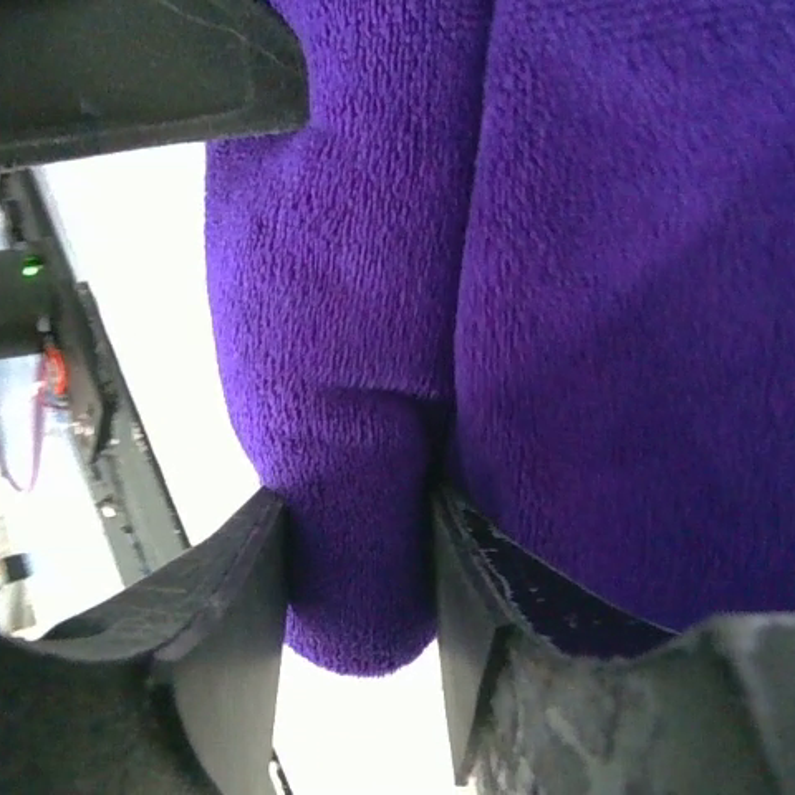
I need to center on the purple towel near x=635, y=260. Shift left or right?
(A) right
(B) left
A

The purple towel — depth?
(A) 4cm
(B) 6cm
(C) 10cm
C

